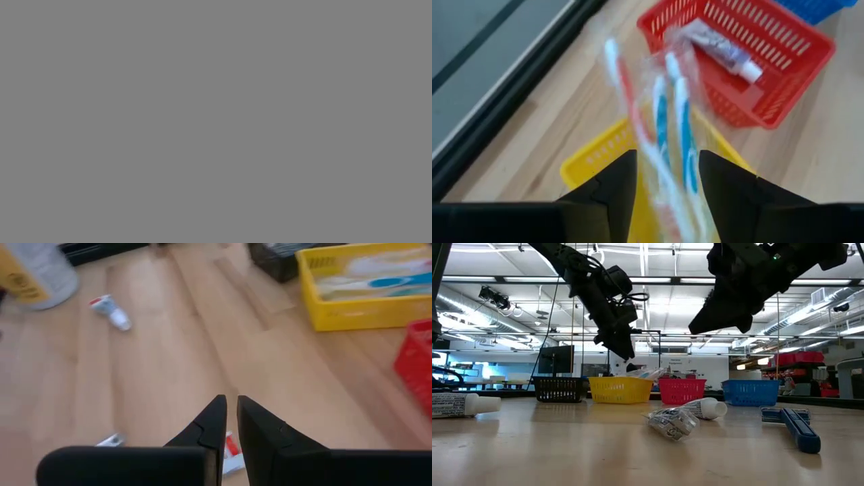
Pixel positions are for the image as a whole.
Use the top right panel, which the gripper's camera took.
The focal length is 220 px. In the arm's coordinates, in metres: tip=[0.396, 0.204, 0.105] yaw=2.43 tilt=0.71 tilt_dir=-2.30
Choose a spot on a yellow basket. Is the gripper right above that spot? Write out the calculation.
Yellow basket: pixel (588, 164)
Spot straight below the gripper: (663, 175)
Gap right in the image ~ -0.058 m
Gap up in the image ~ 0.009 m
Image right, in the arm's axes = (cos(yaw), sin(yaw)) = (cos(2.43), sin(2.43)) = (-0.757, 0.653)
Image up, in the arm's axes = (-sin(yaw), cos(yaw)) = (-0.653, -0.757)
Move = gap right * image right + gap up * image up = -0.058 * (-0.757, 0.653) + 0.009 * (-0.653, -0.757) = (0.038, -0.045) m
Goal = tip + move = (0.396, 0.204) + (0.038, -0.045) = (0.434, 0.159) m
Length of the move = sqrt(0.038**2 + (-0.045)**2) = 0.059 m
Lined up (within 0.02 m)? 0.059 >= 0.02, so no
